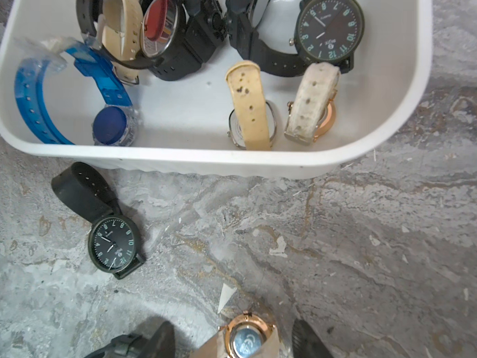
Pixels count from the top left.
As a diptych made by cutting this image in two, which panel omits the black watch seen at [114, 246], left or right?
right
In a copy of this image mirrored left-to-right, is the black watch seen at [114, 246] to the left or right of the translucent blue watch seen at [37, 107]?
left
